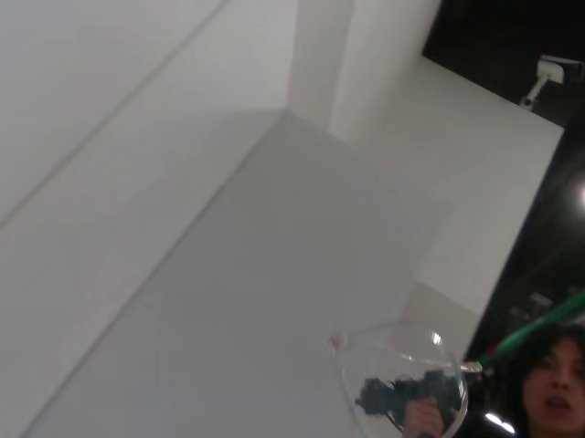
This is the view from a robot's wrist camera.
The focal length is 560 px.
1. Does the surface at <73, 311> appear deeper in the image than the surface at <291, 119>? Reply YES or NO.
NO.
2. What's the depth to the surface at <443, 294> (millimetres)? Leave out the unit.
2171
3. Camera-wise, the surface at <397, 109> or the surface at <172, 84>, which is closer?
surface at <172, 84>
4. From where this photo was taken, how far away is the surface at <480, 309> (millimetres)? Leave out the unit.
2172
